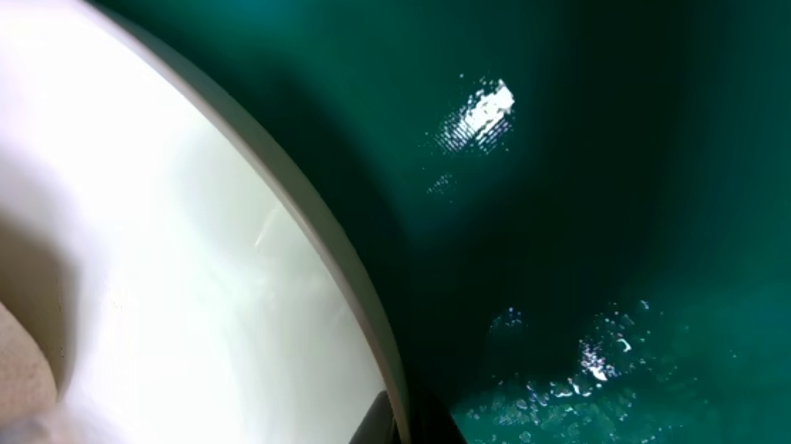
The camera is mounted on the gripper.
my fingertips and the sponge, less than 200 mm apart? yes
